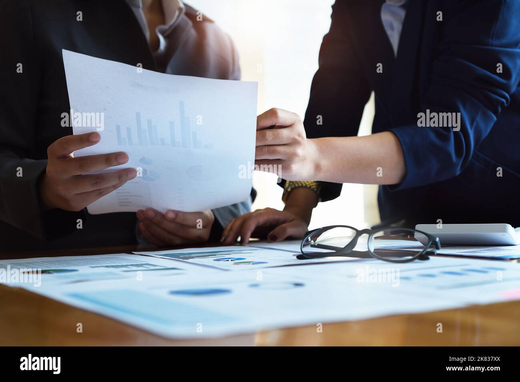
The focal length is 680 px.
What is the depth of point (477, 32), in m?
1.066
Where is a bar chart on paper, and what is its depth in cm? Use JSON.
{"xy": [166, 134], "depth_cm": 88.3}
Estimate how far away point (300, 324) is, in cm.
56.9
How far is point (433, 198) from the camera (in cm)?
124.0
